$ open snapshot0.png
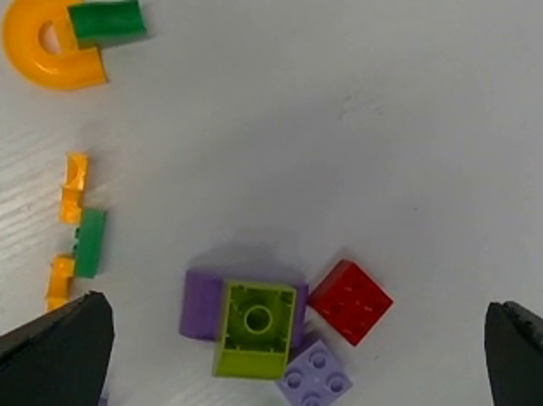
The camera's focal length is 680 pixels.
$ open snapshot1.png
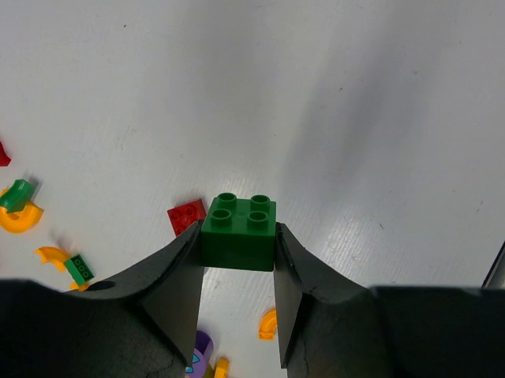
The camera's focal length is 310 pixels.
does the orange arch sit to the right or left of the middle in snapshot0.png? left
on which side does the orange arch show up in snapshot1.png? left
